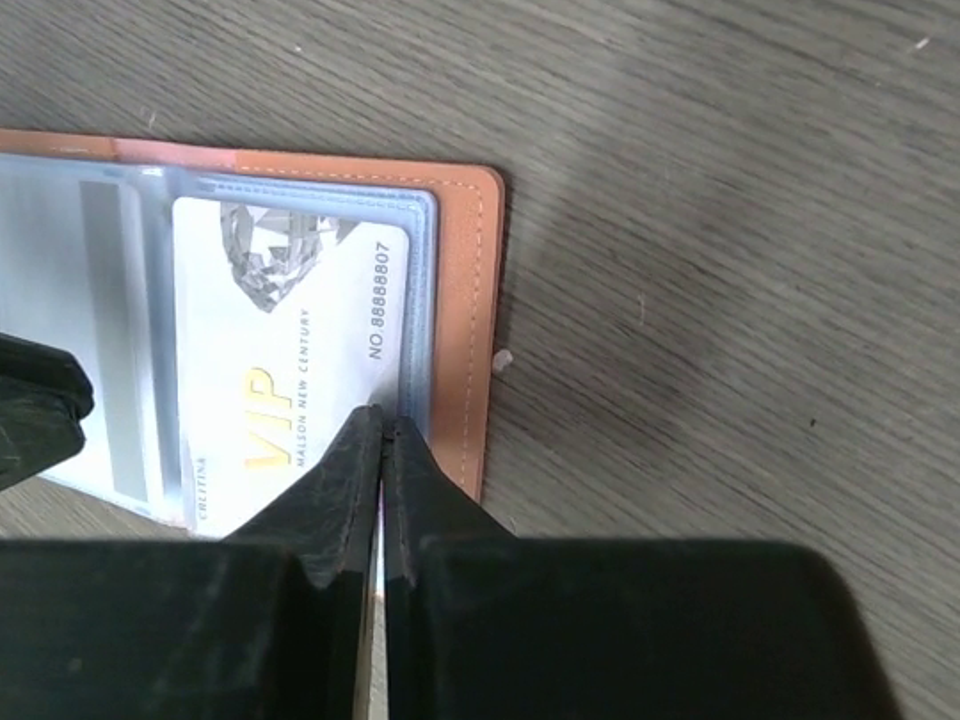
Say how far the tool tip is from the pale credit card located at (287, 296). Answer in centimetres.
3.4

